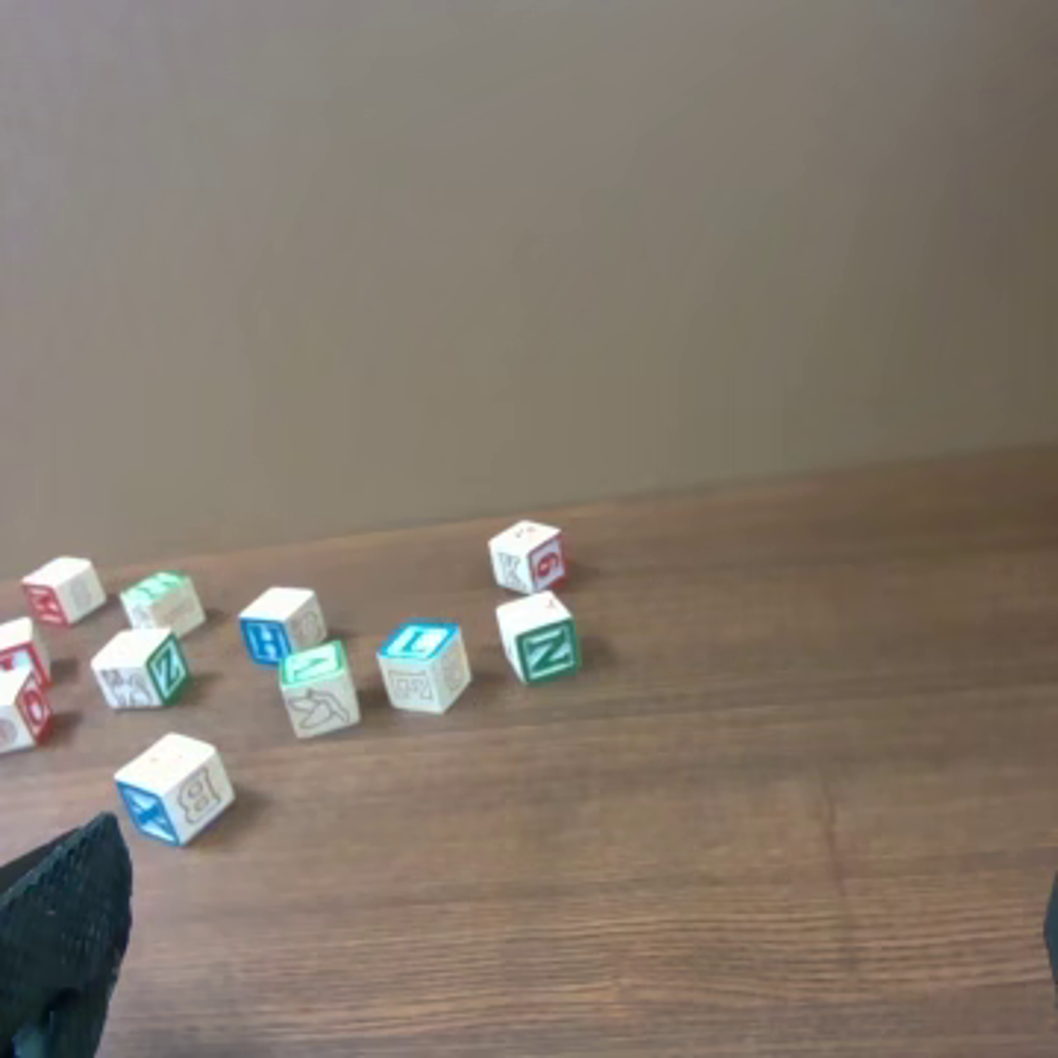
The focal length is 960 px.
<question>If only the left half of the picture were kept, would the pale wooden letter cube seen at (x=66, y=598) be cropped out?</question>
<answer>no</answer>
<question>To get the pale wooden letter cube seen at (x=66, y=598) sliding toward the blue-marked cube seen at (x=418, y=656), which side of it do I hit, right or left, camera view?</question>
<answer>left</answer>
